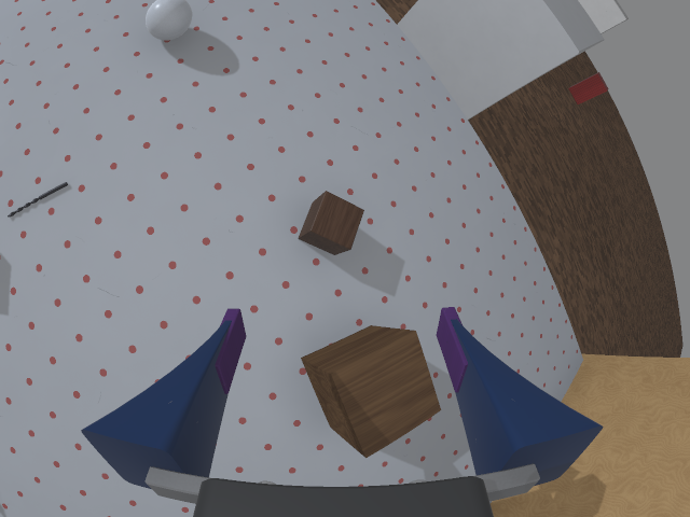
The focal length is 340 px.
(1) What is the distance between the camera and the ball located at (x=168, y=18)?
Solution: roughly 0.189 metres
(2) Would moving the gripper 0.04 metres in its pointing direction leave it still before the drill bit located at (x=40, y=197)?
Solution: yes
(3) For the tool to point directly at the ball located at (x=168, y=18), does it move up or down in the camera picture?
Solution: up
(4) Which of the two, the cube located at (x=331, y=224) or the block located at (x=373, y=386), is closer to the fingers of the gripper?
Solution: the block
